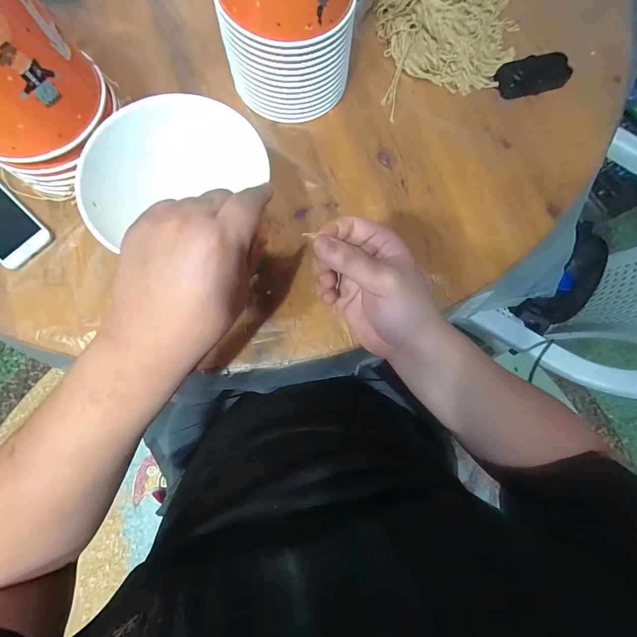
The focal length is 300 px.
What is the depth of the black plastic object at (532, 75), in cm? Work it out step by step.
Endpoints: (496, 88), (570, 66)
True size ≈ 11.1 cm
Size in pixels = √((570 - 496)² + (88 - 66)²) = 77 px
Distance = focal length × true size / size in pixels = 300 × 11.1 / 77 = 43.2 cm
